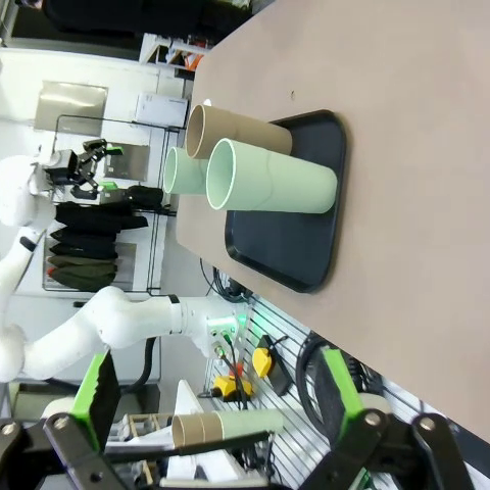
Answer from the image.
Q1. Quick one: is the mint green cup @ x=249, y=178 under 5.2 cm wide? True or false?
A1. False.

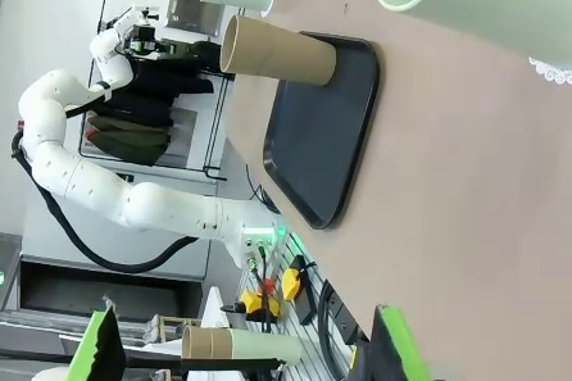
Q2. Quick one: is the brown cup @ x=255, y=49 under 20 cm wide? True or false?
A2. True.

